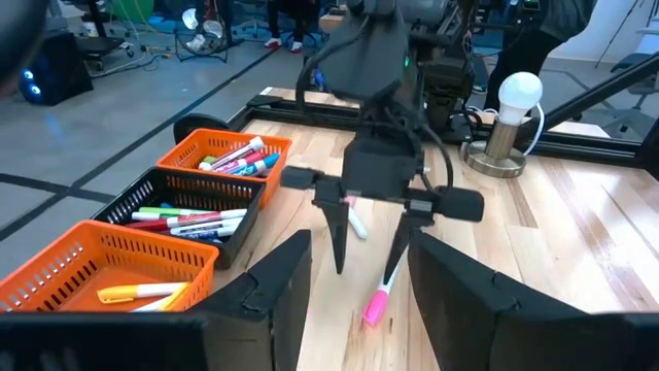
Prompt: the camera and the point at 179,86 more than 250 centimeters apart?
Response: Yes

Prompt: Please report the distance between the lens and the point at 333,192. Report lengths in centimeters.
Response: 30.7 centimeters

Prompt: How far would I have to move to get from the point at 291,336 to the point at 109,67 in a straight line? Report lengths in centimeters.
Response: 430.7 centimeters

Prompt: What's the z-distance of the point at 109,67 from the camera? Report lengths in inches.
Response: 136.3 inches

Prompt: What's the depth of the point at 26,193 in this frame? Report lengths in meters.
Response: 1.788 meters

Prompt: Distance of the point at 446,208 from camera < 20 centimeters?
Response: No

